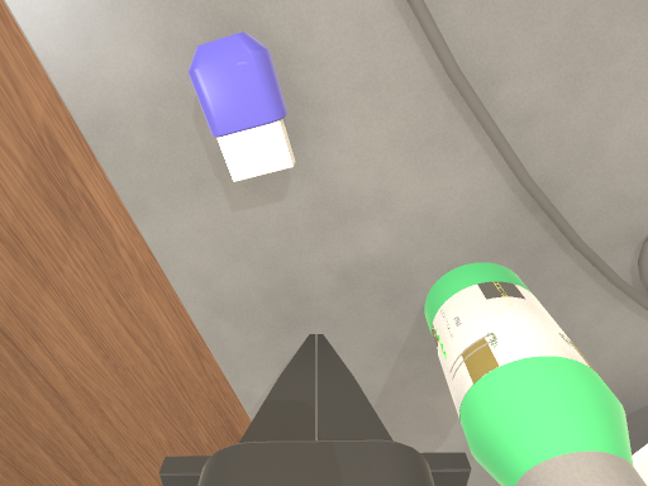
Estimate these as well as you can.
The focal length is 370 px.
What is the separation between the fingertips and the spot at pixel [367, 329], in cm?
~2.5 cm.

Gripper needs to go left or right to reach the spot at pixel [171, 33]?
Left.

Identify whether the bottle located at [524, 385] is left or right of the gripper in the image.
Right.

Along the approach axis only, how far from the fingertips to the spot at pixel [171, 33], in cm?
~0.6 cm.

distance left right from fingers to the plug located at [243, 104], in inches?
Left: 0.9 in.

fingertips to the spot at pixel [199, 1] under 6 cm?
No.

